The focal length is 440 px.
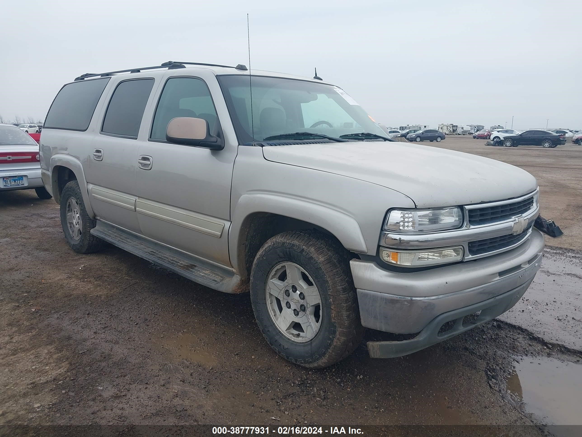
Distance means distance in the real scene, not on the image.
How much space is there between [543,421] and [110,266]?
4.22 metres

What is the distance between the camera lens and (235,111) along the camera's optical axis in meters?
3.25

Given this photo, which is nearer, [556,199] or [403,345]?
[403,345]

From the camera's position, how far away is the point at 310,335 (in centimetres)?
277

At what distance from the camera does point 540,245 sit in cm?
302

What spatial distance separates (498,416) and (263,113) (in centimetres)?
254

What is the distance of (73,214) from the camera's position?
5.27m

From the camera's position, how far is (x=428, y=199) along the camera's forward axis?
2303mm

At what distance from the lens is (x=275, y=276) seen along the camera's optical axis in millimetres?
2939

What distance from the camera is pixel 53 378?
8.84 ft

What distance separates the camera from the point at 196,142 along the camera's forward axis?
3.09 meters

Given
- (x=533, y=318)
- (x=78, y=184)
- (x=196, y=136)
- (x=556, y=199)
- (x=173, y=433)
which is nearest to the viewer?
(x=173, y=433)

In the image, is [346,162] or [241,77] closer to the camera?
[346,162]

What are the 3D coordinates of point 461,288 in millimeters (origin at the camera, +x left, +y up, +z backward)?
(-914, -377, -2338)

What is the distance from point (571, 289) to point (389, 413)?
9.32ft

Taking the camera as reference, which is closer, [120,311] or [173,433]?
[173,433]

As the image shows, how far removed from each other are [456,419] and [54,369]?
8.12 feet

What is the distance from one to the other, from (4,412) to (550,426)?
2983 millimetres

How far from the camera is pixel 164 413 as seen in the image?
7.90 feet

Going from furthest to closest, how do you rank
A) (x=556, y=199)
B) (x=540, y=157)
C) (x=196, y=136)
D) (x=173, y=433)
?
(x=540, y=157)
(x=556, y=199)
(x=196, y=136)
(x=173, y=433)

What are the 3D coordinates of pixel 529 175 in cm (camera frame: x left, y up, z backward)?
(-174, 32, -318)

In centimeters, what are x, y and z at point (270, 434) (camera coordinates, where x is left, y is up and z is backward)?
(11, -113, -228)

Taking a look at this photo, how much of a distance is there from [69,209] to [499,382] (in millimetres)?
4948
